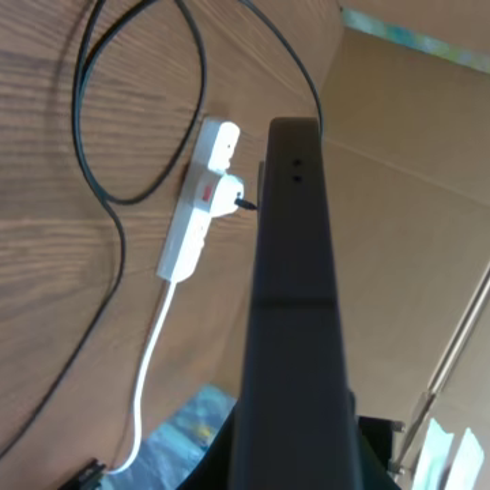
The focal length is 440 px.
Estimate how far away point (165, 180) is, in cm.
48.4
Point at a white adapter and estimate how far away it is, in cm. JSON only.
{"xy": [213, 189], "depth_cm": 49.9}
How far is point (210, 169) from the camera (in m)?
0.512
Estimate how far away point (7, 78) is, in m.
0.270
